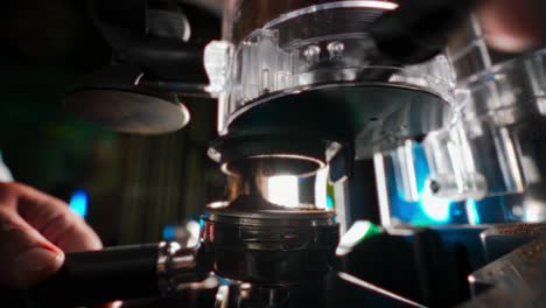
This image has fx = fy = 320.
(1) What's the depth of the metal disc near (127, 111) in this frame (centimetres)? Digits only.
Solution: 14.5
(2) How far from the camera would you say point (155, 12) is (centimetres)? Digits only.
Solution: 15.6
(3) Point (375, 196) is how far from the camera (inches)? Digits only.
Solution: 7.9
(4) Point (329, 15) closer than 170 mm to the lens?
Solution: yes
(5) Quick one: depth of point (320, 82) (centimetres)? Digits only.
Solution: 10.8
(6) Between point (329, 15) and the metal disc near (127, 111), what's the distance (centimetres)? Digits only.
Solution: 9.6
